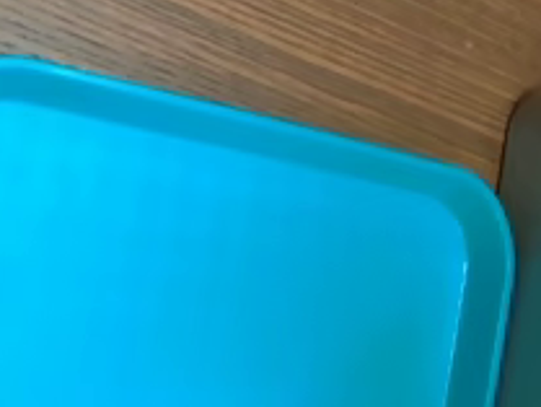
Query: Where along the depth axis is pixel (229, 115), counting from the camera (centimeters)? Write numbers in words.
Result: thirty-four centimetres
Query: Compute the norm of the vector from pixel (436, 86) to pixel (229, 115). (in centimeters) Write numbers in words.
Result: thirteen centimetres
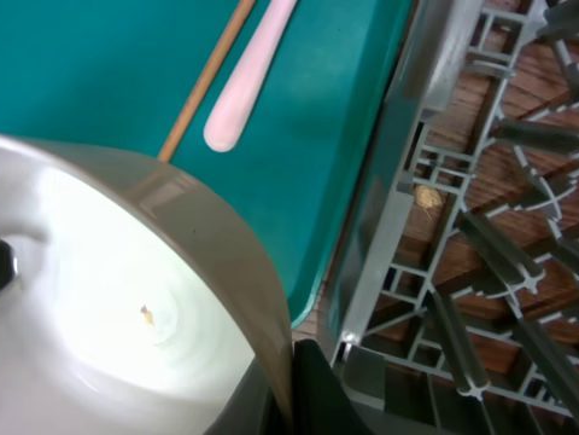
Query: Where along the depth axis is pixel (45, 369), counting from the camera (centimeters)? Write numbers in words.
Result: thirteen centimetres
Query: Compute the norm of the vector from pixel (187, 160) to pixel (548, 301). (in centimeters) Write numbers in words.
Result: twenty-four centimetres
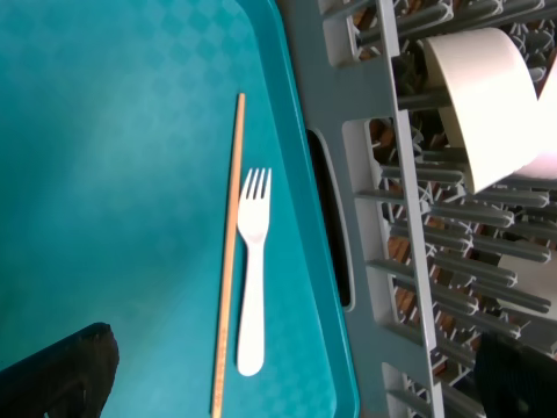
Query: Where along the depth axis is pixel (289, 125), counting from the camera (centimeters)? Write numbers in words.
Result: twenty-eight centimetres
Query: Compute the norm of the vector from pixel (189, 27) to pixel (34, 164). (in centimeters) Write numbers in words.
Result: thirteen centimetres
